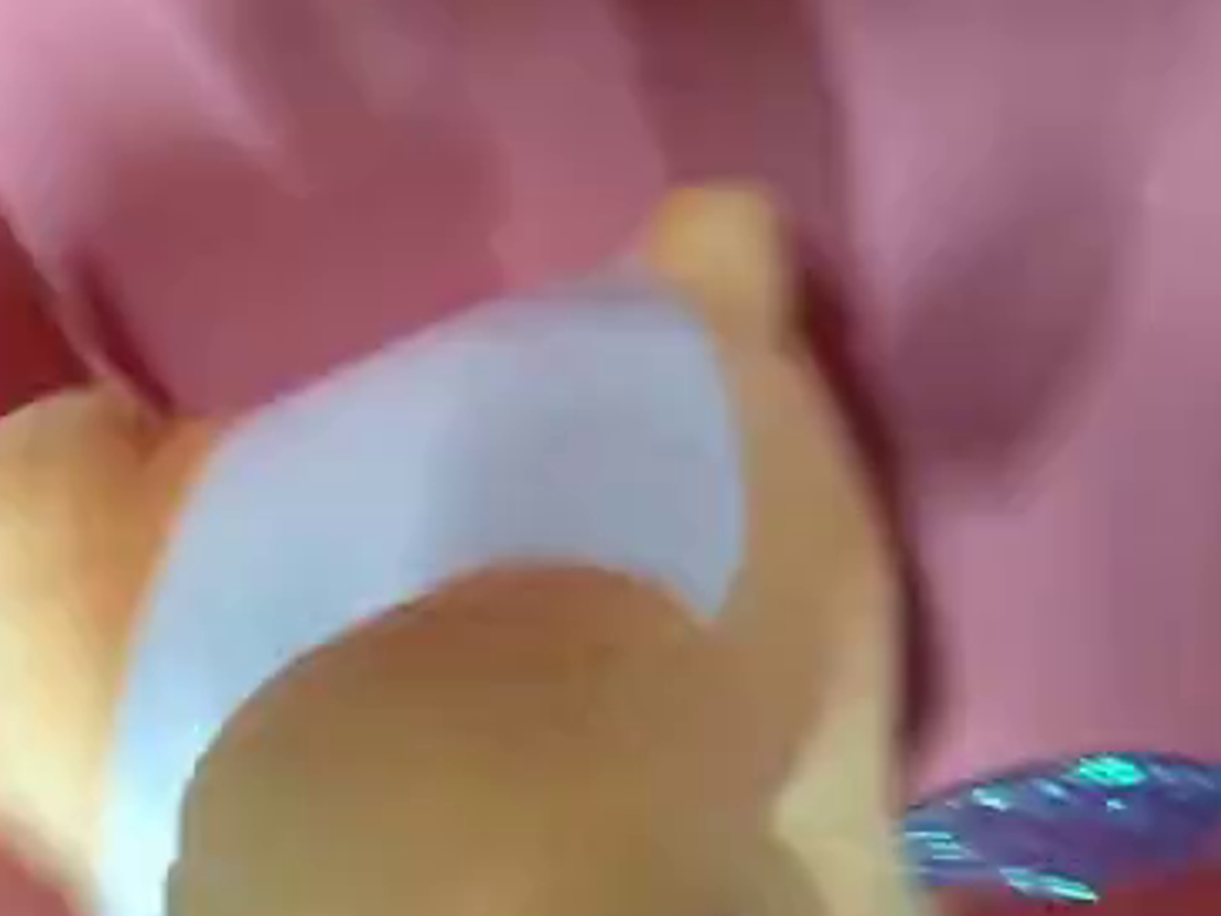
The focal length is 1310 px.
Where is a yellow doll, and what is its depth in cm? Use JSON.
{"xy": [431, 702], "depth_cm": 10.9}
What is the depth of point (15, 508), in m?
0.164
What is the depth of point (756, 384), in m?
0.151
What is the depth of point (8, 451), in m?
0.171
